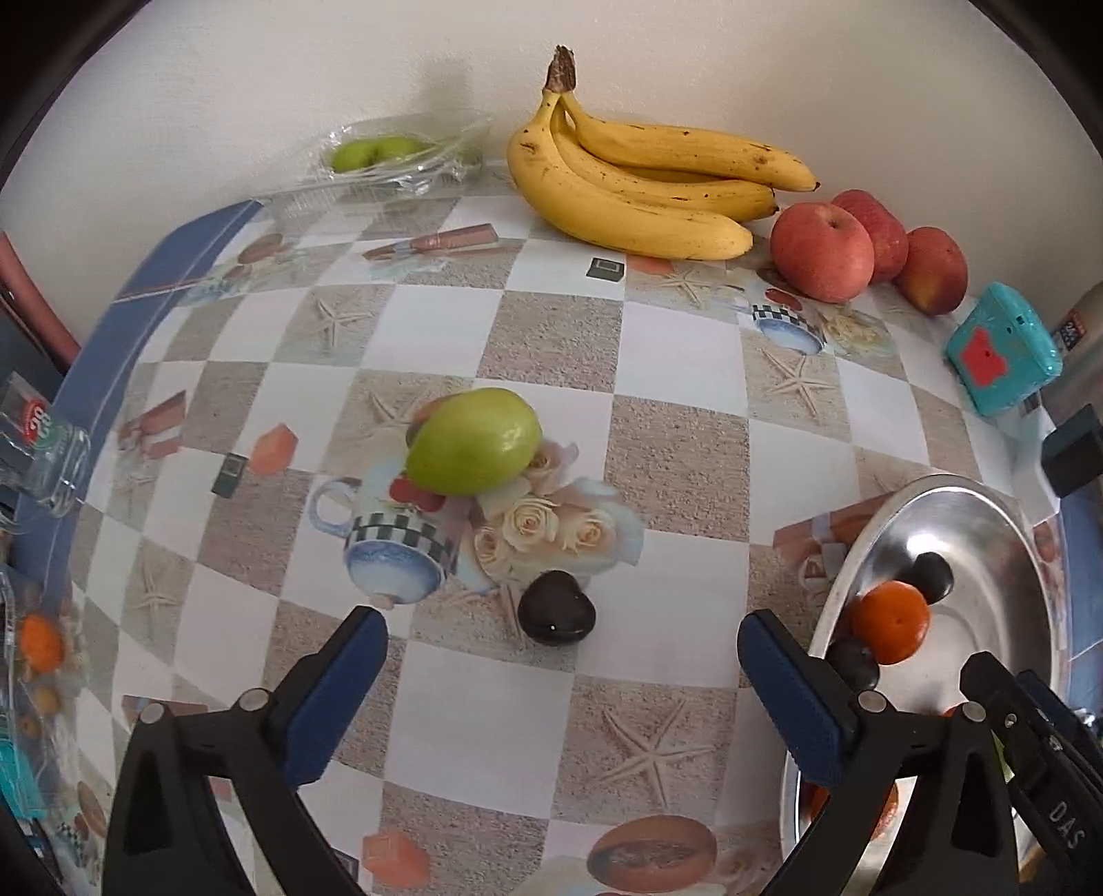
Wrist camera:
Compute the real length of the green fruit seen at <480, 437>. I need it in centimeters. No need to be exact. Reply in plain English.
That's around 6cm.

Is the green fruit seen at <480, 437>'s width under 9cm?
Yes.

